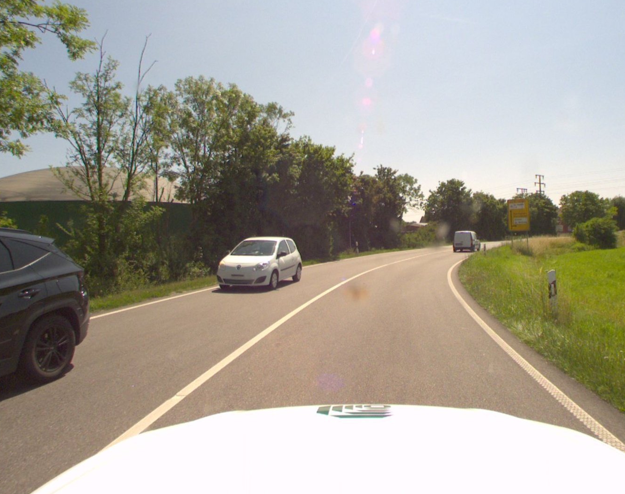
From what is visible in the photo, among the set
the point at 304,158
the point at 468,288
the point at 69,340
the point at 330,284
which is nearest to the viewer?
the point at 69,340

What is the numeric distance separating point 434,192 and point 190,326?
194ft

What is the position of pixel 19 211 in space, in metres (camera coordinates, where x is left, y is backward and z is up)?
(18.97, -31.26, 2.32)

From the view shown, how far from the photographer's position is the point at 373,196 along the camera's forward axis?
39.3 metres

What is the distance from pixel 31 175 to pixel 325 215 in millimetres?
21923

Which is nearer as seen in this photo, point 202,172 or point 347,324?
point 347,324

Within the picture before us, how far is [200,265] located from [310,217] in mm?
12676

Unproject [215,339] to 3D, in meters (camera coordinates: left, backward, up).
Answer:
(1.39, -6.87, -1.34)

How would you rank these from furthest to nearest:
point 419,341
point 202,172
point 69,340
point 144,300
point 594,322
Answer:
1. point 202,172
2. point 144,300
3. point 594,322
4. point 419,341
5. point 69,340

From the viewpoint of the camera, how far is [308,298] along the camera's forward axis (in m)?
11.0

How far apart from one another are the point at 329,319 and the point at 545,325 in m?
3.68

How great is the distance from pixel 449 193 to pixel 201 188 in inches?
1791

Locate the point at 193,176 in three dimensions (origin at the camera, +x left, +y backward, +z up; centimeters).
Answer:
(475, -1882, 283)

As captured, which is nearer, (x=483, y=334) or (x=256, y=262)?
(x=483, y=334)

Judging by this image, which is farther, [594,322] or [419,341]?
[594,322]

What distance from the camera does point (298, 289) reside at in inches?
507

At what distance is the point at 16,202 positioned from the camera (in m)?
31.2

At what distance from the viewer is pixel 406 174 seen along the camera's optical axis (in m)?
48.1

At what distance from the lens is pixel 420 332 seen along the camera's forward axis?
7264mm

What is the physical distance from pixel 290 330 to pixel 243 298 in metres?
3.98

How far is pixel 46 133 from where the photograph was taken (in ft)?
33.7

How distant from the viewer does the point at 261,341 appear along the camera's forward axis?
675cm

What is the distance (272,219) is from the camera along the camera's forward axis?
24.4 m
